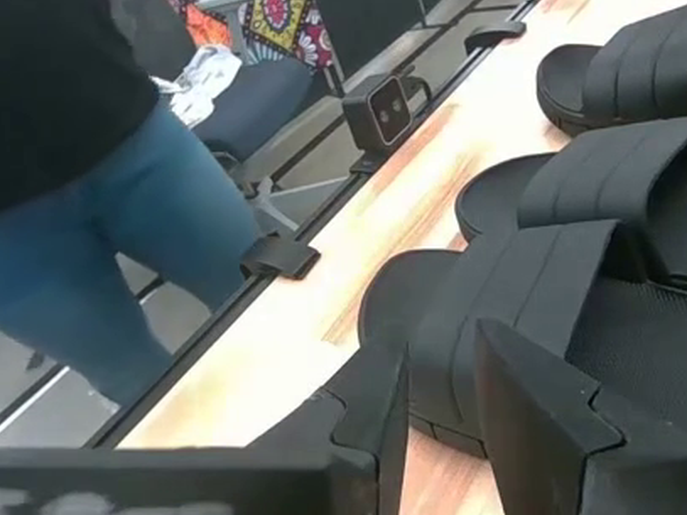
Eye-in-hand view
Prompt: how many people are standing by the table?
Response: There's one person by the table.

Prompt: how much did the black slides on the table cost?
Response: can't tell from a photo

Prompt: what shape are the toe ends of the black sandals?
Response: rounded

Prompt: Please report the distance between the lens and the point at (365,10). No need to be exact.
Response: 295 cm

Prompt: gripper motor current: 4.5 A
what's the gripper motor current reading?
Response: The gripper motor current reads 4.5 A.

Prompt: Say the depth of the person located at (34,139). No need to be exact.
Response: 55 cm

Prompt: Could you estimate how far the point at (174,56) is from the camera? No need to be exact.
Response: 198 cm

